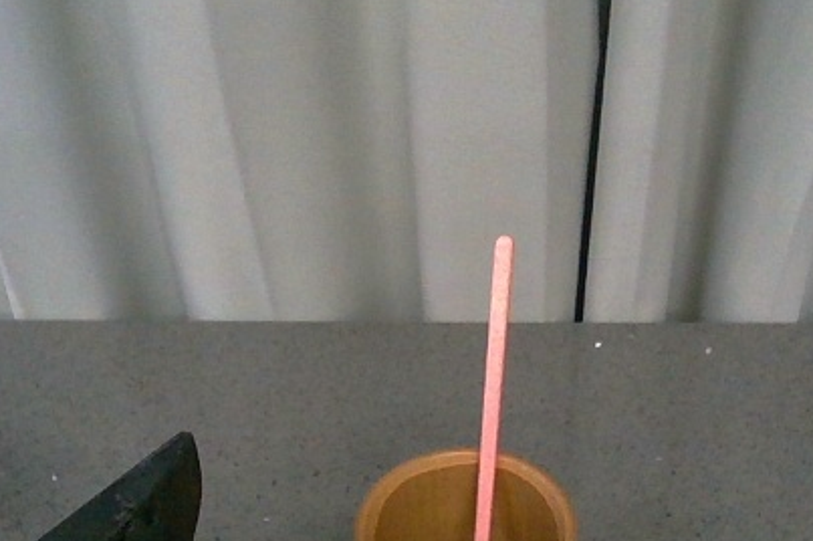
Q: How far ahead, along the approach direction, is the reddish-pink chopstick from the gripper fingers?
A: 19.3 cm
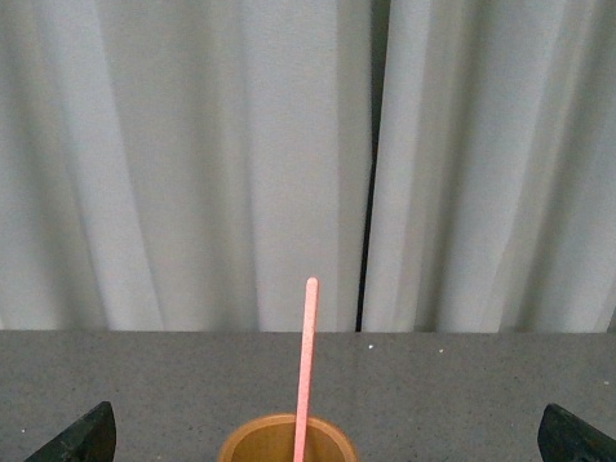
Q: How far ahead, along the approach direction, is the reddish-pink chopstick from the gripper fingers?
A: 19.3 cm
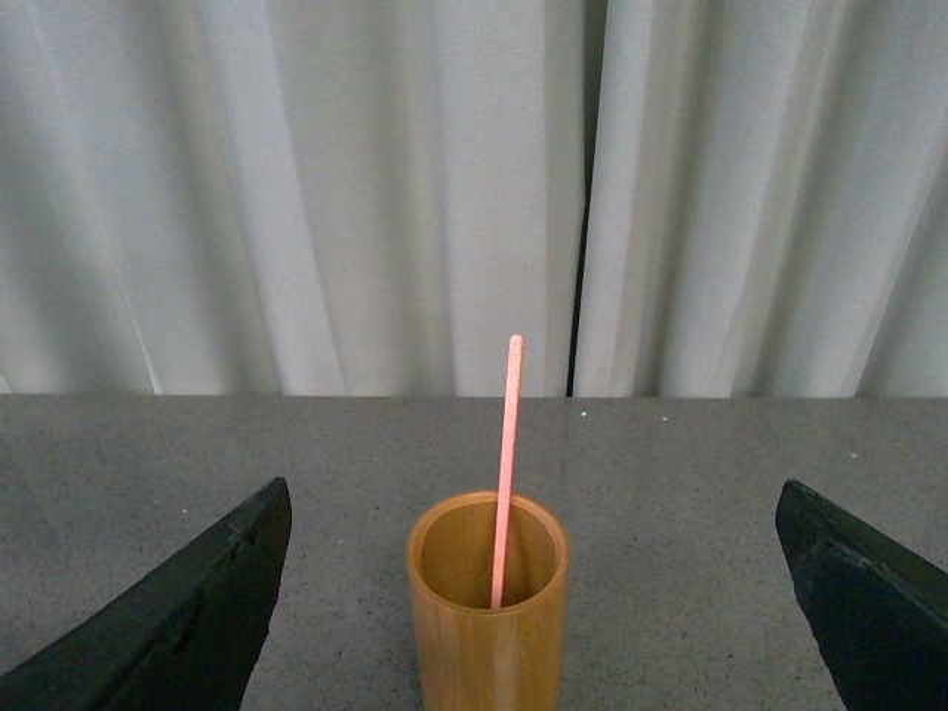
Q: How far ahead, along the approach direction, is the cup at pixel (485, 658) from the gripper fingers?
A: 9.0 cm
